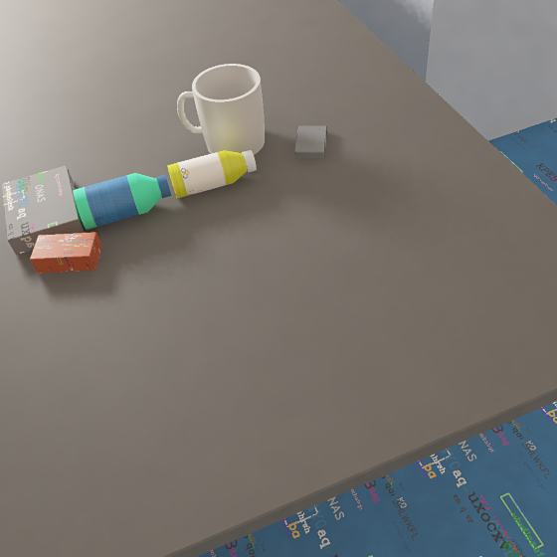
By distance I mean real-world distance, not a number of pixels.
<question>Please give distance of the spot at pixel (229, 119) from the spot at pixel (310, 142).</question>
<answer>13 cm</answer>
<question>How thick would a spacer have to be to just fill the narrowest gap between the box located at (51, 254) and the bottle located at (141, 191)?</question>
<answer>2 cm</answer>
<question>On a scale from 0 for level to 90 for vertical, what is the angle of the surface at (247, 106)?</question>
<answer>90 degrees</answer>
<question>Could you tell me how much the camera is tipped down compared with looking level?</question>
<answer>49 degrees</answer>
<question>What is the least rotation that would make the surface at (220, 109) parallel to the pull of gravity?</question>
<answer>0 degrees</answer>
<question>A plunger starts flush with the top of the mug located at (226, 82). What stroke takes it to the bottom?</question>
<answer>10 cm</answer>
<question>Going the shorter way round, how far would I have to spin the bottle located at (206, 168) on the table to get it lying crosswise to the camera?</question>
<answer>18 degrees</answer>
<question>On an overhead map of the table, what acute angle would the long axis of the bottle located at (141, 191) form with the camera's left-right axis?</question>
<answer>19 degrees</answer>
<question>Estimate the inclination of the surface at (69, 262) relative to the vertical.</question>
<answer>2 degrees</answer>
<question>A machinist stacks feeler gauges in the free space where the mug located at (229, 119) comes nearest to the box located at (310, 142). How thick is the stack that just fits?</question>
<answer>5 cm</answer>
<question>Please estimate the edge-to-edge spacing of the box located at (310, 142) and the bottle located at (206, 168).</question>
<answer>6 cm</answer>
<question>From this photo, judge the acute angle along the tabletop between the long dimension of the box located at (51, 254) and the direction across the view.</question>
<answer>0 degrees</answer>
